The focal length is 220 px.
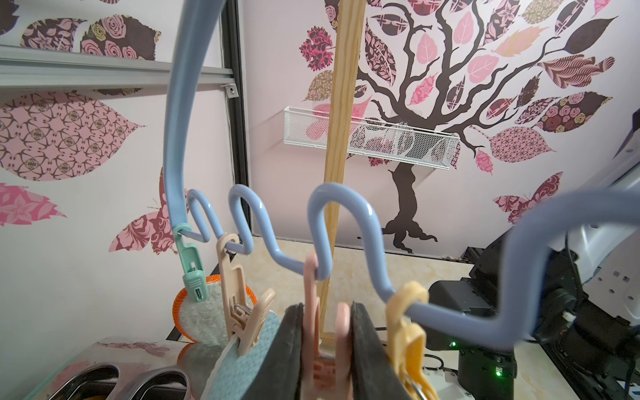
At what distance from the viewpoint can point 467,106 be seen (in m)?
0.575

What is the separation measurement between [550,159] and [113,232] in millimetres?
980

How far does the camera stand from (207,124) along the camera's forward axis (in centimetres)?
52.3

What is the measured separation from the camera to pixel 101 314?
31.0cm

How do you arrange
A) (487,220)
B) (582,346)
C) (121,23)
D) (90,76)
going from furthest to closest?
(487,220) → (582,346) → (121,23) → (90,76)

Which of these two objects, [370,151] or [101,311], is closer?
[101,311]

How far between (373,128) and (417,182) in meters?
0.208

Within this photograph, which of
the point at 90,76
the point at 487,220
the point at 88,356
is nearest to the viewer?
the point at 88,356

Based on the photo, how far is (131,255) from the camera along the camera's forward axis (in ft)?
1.148

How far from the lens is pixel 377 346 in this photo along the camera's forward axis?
0.066 meters

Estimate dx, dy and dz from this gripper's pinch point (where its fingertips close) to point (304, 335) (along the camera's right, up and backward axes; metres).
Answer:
(-0.006, 0.005, 0.019)

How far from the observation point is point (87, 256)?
0.288 meters

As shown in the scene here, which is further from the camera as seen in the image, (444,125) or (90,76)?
(444,125)

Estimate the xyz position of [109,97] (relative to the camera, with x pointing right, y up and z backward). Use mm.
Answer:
(-284, 117, -296)

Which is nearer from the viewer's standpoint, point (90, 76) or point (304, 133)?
point (90, 76)

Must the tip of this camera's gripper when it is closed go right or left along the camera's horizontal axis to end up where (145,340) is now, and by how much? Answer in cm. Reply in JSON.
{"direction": "left", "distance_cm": 18.7}

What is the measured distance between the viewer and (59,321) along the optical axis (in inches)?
10.30

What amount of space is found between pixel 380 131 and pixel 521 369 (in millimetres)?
551

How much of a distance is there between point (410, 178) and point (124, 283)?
0.672m

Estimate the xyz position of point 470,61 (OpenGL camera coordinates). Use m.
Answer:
(0.354, 0.292, -0.535)

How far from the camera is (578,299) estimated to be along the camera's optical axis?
0.226 meters

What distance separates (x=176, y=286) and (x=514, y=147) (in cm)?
88.3

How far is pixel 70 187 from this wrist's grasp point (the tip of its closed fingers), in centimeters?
34.7

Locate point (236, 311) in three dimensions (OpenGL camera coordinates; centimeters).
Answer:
(-5.8, -7.6, -15.2)

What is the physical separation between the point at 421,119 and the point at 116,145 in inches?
24.94

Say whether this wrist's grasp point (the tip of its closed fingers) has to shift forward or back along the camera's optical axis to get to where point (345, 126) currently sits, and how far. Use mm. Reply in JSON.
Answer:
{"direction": "forward", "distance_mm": 157}

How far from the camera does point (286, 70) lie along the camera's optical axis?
58.4 cm
